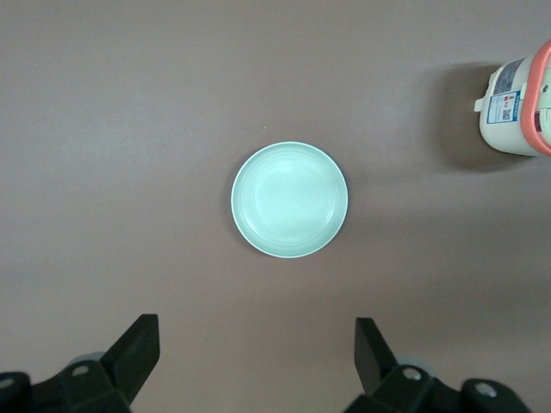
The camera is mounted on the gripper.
**Question:** Now find how far the brown table at (130,129) is from the point at (259,297). Don't guess: give "N/A" if it isn't shown.
**Answer:** 34.6 centimeters

**Question:** Can the camera see the round mint-green plate right now?
**Answer:** yes

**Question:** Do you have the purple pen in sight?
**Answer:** no

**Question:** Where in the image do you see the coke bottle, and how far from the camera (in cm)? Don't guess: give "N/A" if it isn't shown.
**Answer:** N/A

